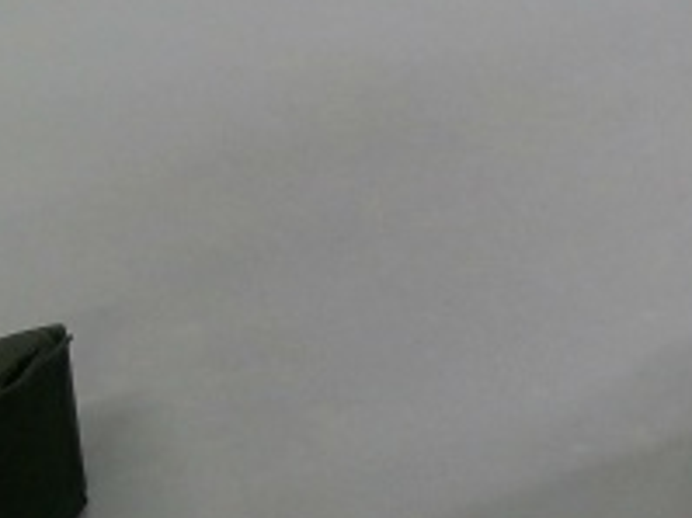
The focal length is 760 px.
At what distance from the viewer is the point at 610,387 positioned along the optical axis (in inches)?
4.02

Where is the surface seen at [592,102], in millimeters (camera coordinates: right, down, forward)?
(41, -26, 126)

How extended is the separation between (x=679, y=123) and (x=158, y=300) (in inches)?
3.44

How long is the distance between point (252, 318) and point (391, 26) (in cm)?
6.0

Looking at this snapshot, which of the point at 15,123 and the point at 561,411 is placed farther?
the point at 15,123

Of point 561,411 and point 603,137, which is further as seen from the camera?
point 603,137

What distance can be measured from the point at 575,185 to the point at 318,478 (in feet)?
0.196

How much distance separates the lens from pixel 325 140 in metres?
0.124

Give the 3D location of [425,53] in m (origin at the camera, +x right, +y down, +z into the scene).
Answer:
(0.014, -0.035, 0.132)

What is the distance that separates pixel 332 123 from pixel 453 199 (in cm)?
2.4

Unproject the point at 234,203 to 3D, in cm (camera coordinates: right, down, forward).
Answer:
(-1.7, -0.8, 11.8)

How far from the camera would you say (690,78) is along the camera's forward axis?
128 millimetres

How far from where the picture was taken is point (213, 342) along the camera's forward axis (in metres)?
0.107

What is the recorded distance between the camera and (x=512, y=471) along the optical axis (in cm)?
9.7

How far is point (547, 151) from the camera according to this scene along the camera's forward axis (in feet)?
0.398

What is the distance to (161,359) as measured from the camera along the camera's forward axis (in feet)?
0.349

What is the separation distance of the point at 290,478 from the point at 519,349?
0.036m

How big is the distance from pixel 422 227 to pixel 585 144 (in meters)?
0.031

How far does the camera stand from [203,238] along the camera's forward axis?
0.379 feet

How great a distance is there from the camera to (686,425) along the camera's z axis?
0.325 feet

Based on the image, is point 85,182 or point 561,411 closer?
point 561,411
